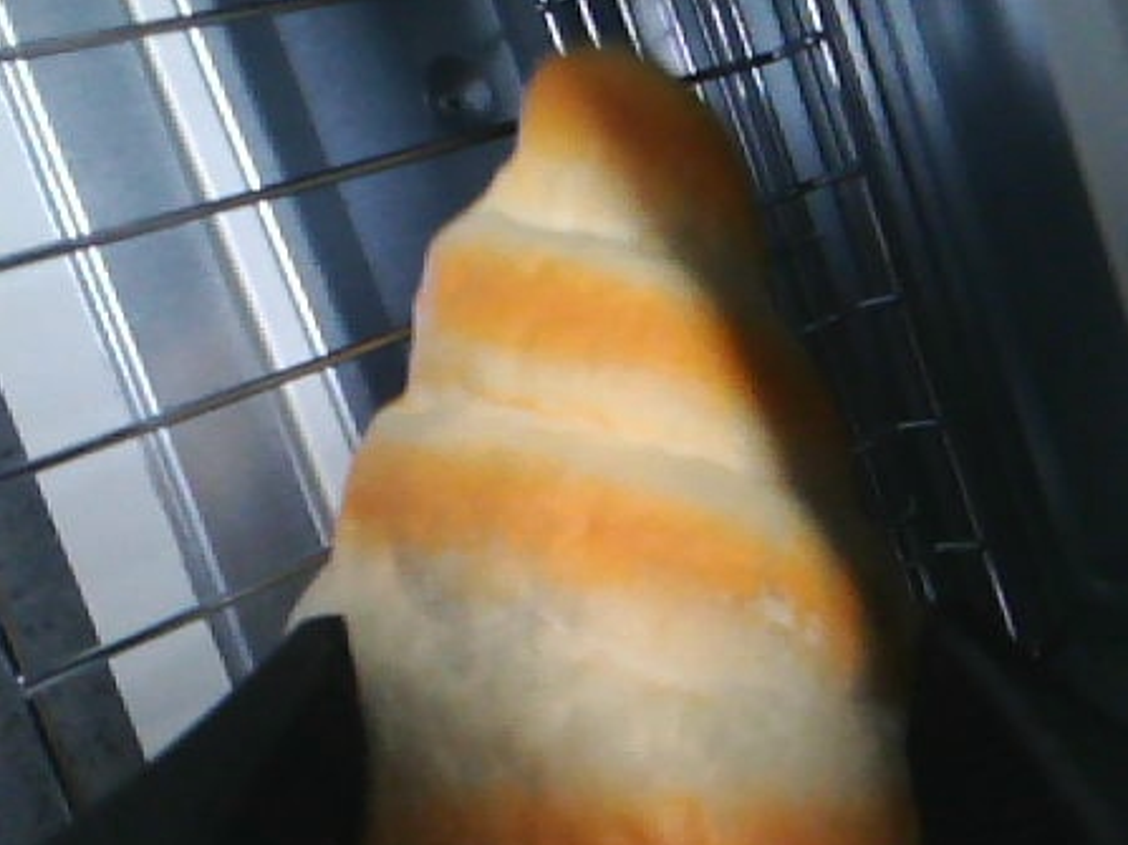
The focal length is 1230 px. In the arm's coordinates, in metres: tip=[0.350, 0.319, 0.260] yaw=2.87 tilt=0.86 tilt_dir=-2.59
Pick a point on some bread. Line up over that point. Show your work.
Bread: pixel (596, 546)
Going straight down, the gripper lands at: (660, 702)
Error right in the image ≈ -0.016 m
Error up in the image ≈ 0.013 m
Image right, in the arm's axes = (cos(yaw), sin(yaw)) = (cos(2.87), sin(2.87)) = (-0.963, 0.268)
Image up, in the arm's axes = (-sin(yaw), cos(yaw)) = (-0.268, -0.963)
Move = error right × image right + error up × image up = -0.016 × (-0.963, 0.268) + 0.013 × (-0.268, -0.963) = (0.012, -0.017) m
Target = tip + move = (0.350, 0.319) + (0.012, -0.017) = (0.362, 0.302) m
Distance to move = √(0.012² + (-0.017)²) = 0.021 m
Lined up already (within 0.02 m)? 0.021 ≥ 0.02, so no
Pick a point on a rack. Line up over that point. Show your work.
Rack: pixel (167, 218)
Going straight down, the gripper lands at: (660, 702)
Error right in the image ≈ -0.019 m
Error up in the image ≈ 0.076 m
Image right, in the arm's axes = (cos(yaw), sin(yaw)) = (cos(2.87), sin(2.87)) = (-0.963, 0.268)
Image up, in the arm's axes = (-sin(yaw), cos(yaw)) = (-0.268, -0.963)
Move = error right × image right + error up × image up = -0.019 × (-0.963, 0.268) + 0.076 × (-0.268, -0.963) = (-0.002, -0.078) m
Target = tip + move = (0.350, 0.319) + (-0.002, -0.078) = (0.348, 0.241) m
Distance to move = √((-0.002)² + (-0.078)²) = 0.078 m
Lined up already (within 0.02 m)? 0.078 ≥ 0.02, so no
